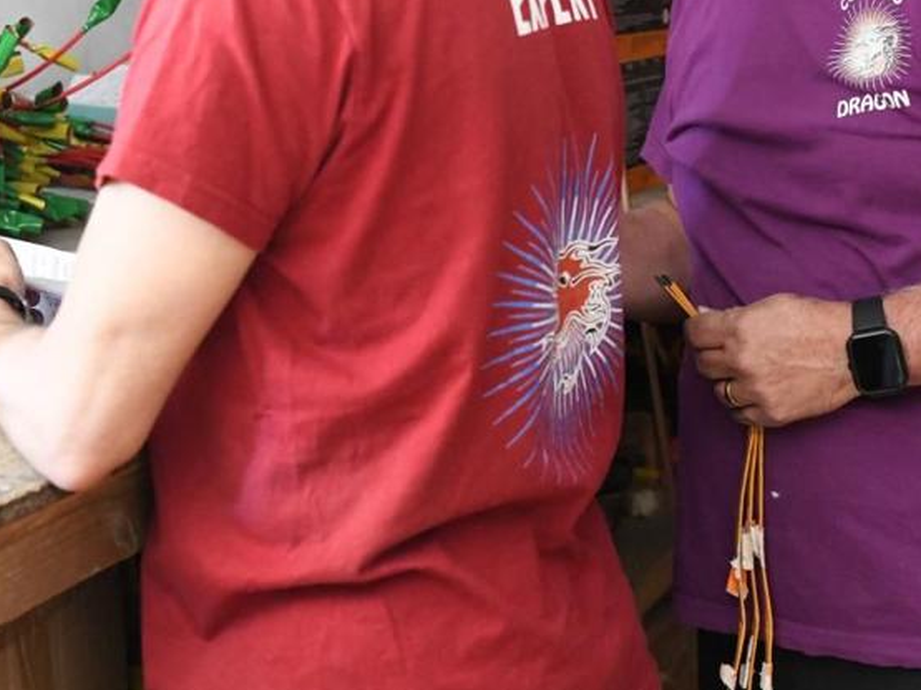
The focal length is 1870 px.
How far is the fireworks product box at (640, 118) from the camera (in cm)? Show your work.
Opposite edges: (642, 59), (642, 164)
True size ≈ 16.3 cm
Size in pixels = 164 - 59 = 105 px
Depth = focal length × true size / size in pixels = 1870 × 16.3 / 105 = 290.3 cm
